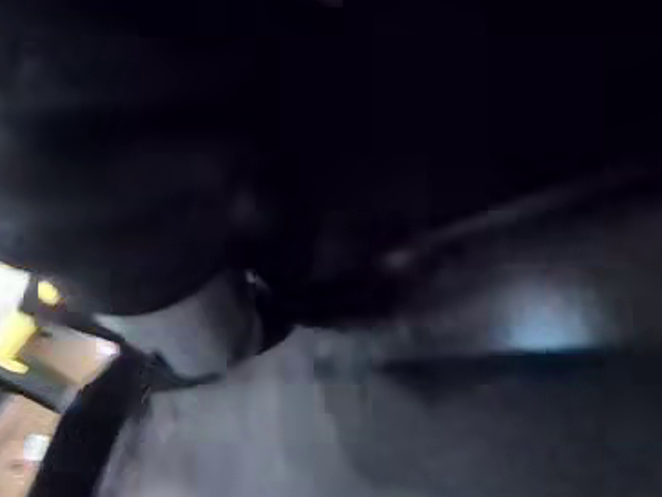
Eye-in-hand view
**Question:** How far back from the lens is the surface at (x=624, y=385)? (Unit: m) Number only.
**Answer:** 0.088

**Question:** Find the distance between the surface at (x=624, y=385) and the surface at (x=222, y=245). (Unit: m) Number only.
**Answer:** 0.066

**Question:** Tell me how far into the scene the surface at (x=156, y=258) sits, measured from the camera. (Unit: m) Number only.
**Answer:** 0.078

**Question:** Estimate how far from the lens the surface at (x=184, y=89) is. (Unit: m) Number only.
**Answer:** 0.066

